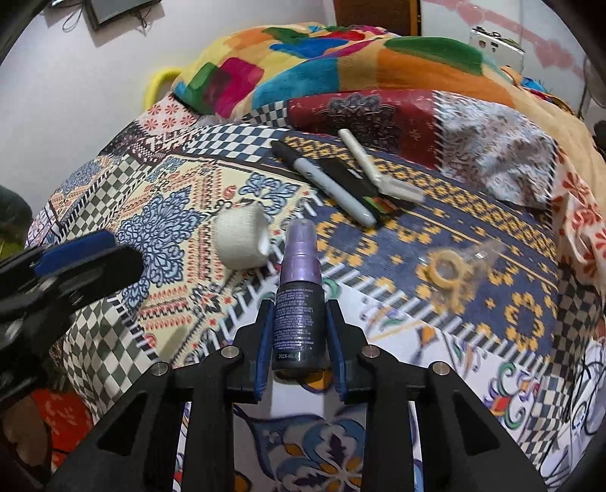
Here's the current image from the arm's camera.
How wide does the hand have to open to take the tape roll seen at column 241, row 233? 3.3 centimetres
